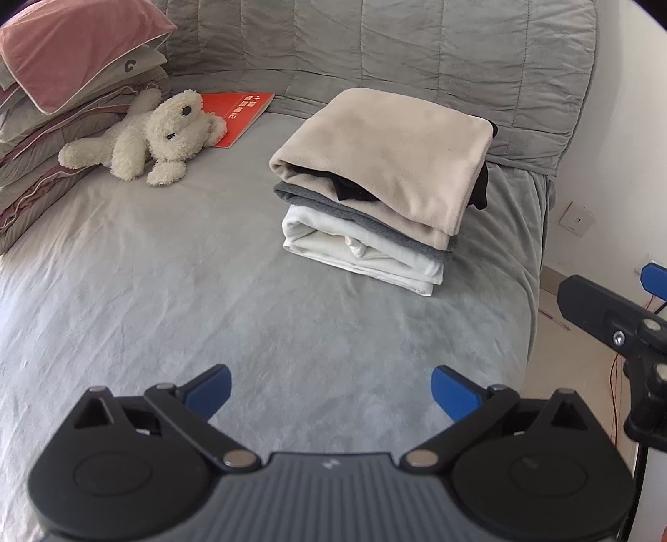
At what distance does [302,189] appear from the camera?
0.955ft

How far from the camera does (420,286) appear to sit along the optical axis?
31.6 centimetres

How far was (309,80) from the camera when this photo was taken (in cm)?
50.1

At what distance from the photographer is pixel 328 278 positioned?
33.9 centimetres

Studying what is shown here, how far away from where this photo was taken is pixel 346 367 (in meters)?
0.283

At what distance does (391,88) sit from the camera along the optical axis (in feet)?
1.492

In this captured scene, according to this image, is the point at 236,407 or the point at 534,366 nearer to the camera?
the point at 236,407

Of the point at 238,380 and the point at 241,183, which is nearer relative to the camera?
the point at 238,380

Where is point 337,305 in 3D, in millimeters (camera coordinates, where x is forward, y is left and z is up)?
(319, -7, -11)

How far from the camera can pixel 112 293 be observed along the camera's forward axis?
1.096 ft

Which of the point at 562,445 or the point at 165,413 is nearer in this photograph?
the point at 562,445

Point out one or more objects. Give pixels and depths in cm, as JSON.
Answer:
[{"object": "book", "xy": [237, 113], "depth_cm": 51.4}, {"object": "grey bed", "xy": [167, 292], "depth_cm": 33.5}, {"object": "headboard", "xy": [417, 54], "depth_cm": 39.2}, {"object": "plush dog", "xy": [167, 129], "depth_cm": 40.9}]

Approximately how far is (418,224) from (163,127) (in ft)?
1.420

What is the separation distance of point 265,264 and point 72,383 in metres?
0.286

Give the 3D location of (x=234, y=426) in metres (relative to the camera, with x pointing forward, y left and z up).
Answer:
(0.250, 0.086, -0.117)

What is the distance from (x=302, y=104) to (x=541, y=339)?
0.868 m

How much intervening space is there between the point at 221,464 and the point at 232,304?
27.9 centimetres

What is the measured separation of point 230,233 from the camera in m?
0.381
